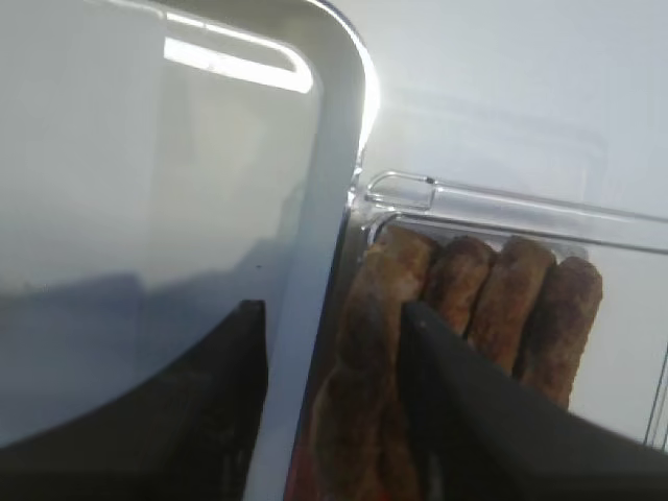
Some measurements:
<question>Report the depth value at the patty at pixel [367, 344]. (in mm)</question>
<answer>about 126 mm</answer>
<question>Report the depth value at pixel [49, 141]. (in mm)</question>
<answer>about 162 mm</answer>
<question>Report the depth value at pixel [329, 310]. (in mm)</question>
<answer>about 189 mm</answer>
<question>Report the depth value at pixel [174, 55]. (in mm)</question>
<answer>about 168 mm</answer>
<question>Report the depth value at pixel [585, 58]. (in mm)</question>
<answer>about 217 mm</answer>
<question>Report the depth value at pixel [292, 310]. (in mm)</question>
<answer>about 194 mm</answer>
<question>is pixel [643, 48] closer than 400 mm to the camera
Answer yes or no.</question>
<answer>yes</answer>
